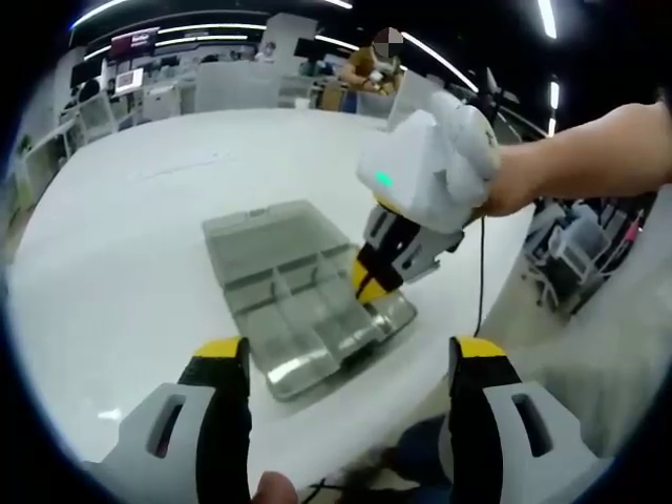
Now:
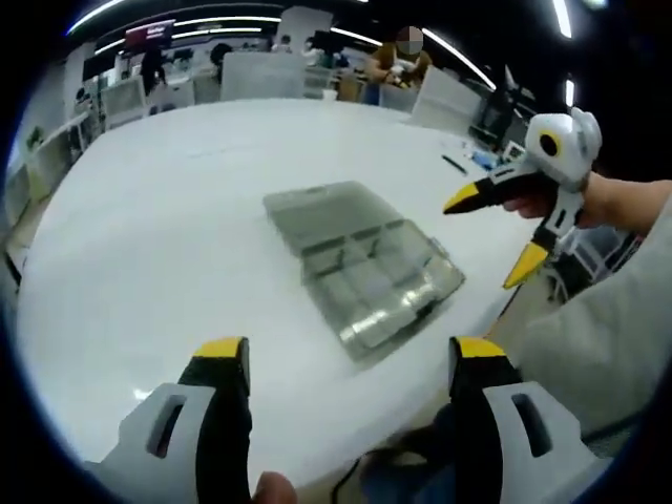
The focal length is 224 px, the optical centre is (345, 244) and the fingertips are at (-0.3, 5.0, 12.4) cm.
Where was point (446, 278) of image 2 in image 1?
[395, 312]
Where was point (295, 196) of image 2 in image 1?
[236, 220]
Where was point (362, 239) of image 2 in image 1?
[297, 269]
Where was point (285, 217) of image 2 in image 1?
[222, 244]
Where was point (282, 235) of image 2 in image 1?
[215, 265]
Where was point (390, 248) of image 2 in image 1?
[327, 278]
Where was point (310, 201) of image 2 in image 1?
[252, 224]
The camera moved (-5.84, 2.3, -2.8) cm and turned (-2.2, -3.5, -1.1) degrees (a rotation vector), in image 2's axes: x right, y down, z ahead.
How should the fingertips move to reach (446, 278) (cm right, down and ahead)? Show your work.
In image 1: (395, 312)
Lens distortion: too large to triangulate
Estimated depth ≈ 25.7 cm
Right of the camera ≈ 12.6 cm
Down from the camera ≈ 4.2 cm
Offset = (right, down, depth) - fingertips = (12.6, 4.2, 25.7) - (-0.3, 5.0, 12.4) = (12.9, -0.8, 13.3) cm
Is that point where the fingertips would close? no
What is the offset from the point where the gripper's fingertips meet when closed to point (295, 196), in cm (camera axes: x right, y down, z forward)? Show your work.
In image 1: (236, 220)
Lens distortion: too large to triangulate
Estimated depth ≈ 31.3 cm
Right of the camera ≈ -7.3 cm
Down from the camera ≈ -6.9 cm
Offset = (right, down, depth) - fingertips = (-7.3, -6.9, 31.3) - (-0.3, 5.0, 12.4) = (-7.0, -11.9, 18.9) cm
Is that point where the fingertips would close? no
